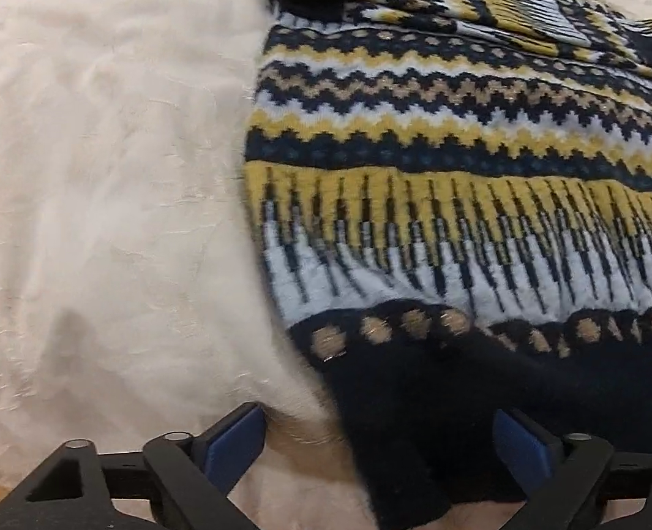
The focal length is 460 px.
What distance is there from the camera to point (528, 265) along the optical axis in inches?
7.25

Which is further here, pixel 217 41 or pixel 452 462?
pixel 217 41

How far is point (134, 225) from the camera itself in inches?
6.66

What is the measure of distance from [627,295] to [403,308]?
11.3 cm

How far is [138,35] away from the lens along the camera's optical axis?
25.5 centimetres

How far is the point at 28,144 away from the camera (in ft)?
0.633

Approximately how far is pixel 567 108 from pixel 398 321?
0.197 m

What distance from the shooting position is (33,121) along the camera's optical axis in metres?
0.202

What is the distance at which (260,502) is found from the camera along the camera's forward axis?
0.125 meters

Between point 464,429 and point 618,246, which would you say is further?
point 618,246

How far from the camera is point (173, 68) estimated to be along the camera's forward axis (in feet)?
0.759

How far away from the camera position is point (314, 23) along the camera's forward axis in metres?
0.289

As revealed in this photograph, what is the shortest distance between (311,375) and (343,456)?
28 millimetres

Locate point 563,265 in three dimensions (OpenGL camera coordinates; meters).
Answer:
(0.106, 0.001, -0.185)

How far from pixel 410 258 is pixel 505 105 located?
135mm

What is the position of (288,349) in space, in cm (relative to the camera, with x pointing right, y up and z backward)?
(-1.3, -2.7, -14.8)

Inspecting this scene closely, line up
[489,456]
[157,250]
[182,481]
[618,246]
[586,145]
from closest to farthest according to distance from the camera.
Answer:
[182,481] < [489,456] < [157,250] < [618,246] < [586,145]

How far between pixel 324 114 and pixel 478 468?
17.9cm

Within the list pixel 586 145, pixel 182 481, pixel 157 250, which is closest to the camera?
pixel 182 481

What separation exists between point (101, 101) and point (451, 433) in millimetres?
231

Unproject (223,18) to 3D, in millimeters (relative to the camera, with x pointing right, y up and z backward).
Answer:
(-73, 167, -271)

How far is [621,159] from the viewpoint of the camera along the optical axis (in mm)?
230

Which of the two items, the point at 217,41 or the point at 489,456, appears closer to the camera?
the point at 489,456
